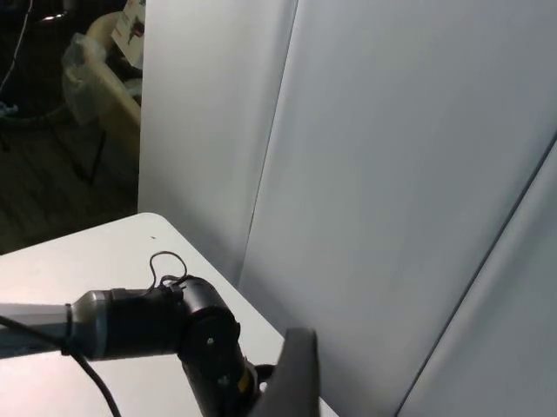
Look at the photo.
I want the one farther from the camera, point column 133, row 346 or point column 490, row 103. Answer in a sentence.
Given point column 133, row 346 and point column 490, row 103, the farther one from the lens is point column 490, row 103.
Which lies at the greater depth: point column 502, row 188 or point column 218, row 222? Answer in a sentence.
Between point column 218, row 222 and point column 502, row 188, the one that lies farther from the camera is point column 218, row 222.
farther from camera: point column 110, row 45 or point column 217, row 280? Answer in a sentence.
Of the pair point column 110, row 45 and point column 217, row 280, the one farther out is point column 110, row 45.
